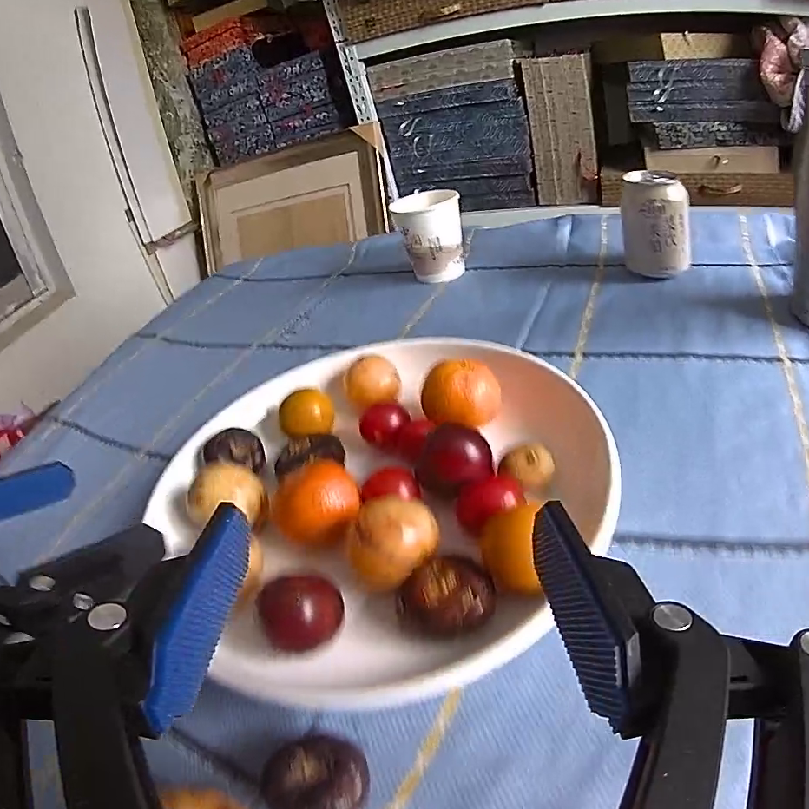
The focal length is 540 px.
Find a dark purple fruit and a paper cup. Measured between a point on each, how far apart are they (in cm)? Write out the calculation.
Dark purple fruit: at (314, 779), depth ≈ 15.3 cm
Paper cup: at (430, 215), depth ≈ 50.8 cm
Offset in the image plane ≈ 31.1 cm
Depth offset = 50.8 - 15.3 = 35.5 cm
Total distance = sqrt(offset in the image plane^2 + depth offset^2) = sqrt(31.1^2 + 35.5^2) = 47.2 cm
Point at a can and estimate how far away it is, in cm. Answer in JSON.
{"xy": [652, 196], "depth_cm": 40.3}
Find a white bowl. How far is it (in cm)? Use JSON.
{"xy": [372, 662], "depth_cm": 20.5}
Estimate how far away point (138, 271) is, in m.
1.486
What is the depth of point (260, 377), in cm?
46.7
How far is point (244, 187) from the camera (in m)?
1.493
